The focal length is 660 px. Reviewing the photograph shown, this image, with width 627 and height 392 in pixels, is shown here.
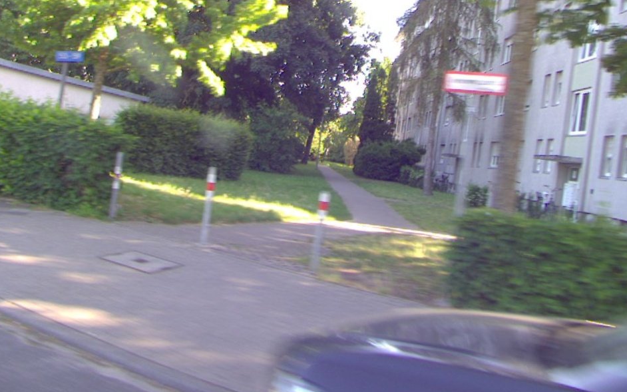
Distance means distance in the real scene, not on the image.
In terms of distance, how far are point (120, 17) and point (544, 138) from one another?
65.3 feet

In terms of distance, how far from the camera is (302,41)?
1349 inches

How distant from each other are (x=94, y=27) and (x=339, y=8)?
23.1 m

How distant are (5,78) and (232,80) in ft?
81.5

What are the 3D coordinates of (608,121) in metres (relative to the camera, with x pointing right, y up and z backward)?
(9.68, 2.39, -21.80)

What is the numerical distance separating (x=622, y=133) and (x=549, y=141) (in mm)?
6195

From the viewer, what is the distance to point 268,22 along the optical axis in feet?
44.4

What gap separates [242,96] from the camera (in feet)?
135

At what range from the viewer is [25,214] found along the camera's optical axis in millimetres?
9124

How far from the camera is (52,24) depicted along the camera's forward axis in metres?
13.7

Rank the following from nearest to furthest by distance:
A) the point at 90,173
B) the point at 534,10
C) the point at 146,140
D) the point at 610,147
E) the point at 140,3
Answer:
the point at 534,10
the point at 90,173
the point at 140,3
the point at 146,140
the point at 610,147

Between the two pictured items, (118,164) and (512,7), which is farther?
(118,164)

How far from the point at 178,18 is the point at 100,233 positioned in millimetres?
7543

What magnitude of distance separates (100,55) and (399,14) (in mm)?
17563

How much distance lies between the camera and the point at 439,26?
28688mm

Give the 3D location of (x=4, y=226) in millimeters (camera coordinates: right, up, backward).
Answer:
(-3850, -362, -8126)

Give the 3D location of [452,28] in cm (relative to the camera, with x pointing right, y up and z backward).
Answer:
(620, 728, -2921)

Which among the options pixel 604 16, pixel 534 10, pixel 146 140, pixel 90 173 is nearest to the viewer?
pixel 534 10

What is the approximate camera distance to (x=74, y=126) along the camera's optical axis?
372 inches

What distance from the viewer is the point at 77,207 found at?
940 centimetres

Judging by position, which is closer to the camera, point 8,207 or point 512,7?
point 512,7

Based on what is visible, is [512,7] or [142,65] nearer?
[512,7]

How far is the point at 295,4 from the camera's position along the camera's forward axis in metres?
38.8
